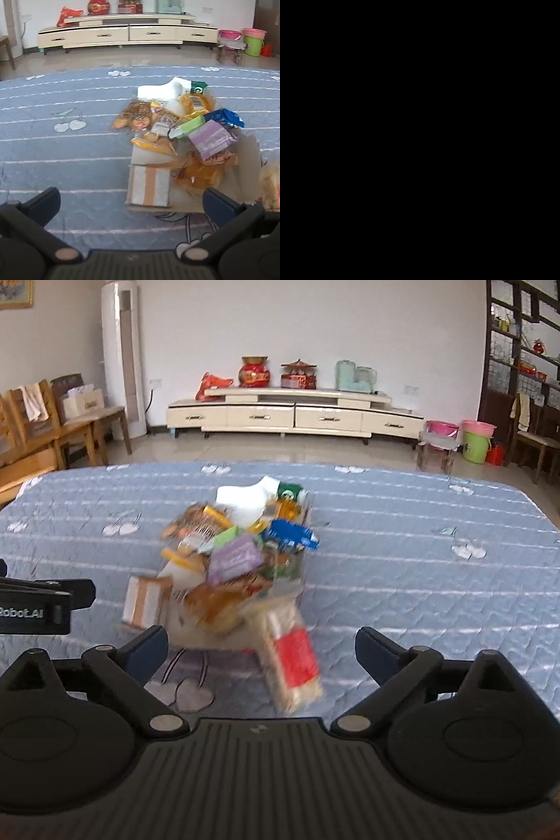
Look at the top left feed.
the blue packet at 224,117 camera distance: 30.1cm
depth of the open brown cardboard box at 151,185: 25.0cm
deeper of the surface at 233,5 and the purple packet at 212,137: the surface at 233,5
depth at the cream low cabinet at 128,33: 230.9cm
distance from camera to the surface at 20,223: 7.1cm
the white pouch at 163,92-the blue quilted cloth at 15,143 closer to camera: the blue quilted cloth
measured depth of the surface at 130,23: 229.3cm
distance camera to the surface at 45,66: 206.4cm
